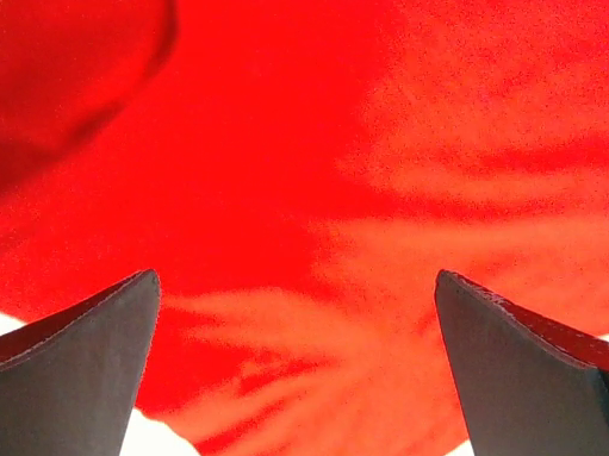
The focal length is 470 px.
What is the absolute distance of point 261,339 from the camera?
0.231m

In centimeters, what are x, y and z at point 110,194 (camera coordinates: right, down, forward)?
(-7.5, -1.3, 17.9)

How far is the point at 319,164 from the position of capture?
0.194m

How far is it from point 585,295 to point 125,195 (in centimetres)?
25.6

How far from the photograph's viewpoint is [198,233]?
19.6cm

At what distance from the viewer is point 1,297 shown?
7.37 inches

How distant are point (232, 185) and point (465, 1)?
0.373ft

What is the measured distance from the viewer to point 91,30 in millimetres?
154

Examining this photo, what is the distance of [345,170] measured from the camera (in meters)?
0.197

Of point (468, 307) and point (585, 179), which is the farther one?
point (585, 179)

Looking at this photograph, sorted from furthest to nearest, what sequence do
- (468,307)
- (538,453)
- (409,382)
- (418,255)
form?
(409,382)
(418,255)
(468,307)
(538,453)

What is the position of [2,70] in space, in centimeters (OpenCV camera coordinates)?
(-9.9, -5.2, 15.3)

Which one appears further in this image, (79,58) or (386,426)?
(386,426)

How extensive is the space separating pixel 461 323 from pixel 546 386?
0.044 m

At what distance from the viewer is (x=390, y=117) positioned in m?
0.192

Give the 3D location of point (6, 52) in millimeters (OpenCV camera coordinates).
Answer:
(-97, -57, 151)

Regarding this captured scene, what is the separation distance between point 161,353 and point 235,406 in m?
0.053

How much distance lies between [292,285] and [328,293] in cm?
1.9

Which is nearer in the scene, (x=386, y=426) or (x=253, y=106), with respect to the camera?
(x=253, y=106)

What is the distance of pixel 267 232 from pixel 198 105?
6.1cm

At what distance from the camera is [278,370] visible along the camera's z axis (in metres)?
0.243

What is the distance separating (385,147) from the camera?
0.197 m

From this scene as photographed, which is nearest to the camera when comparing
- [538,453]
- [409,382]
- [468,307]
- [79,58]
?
[538,453]
